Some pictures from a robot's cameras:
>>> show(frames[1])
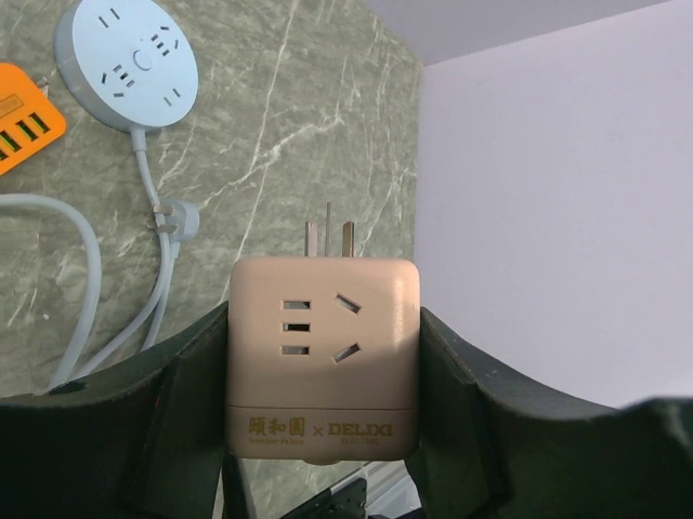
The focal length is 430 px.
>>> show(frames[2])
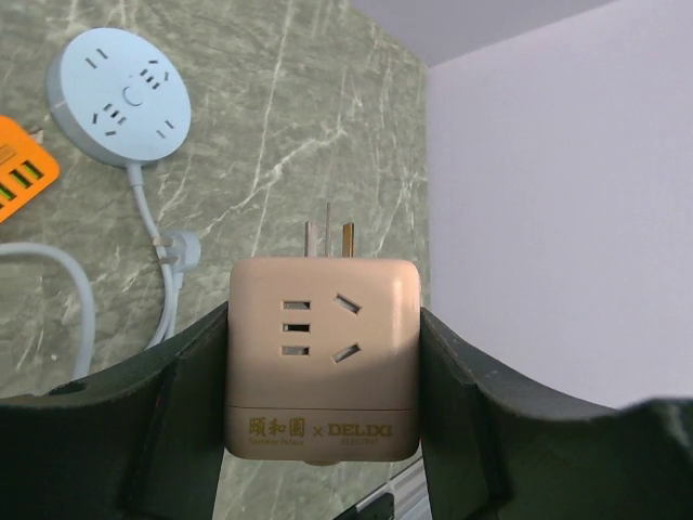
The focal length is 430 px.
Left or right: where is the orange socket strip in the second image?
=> left
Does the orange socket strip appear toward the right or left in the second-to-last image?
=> left
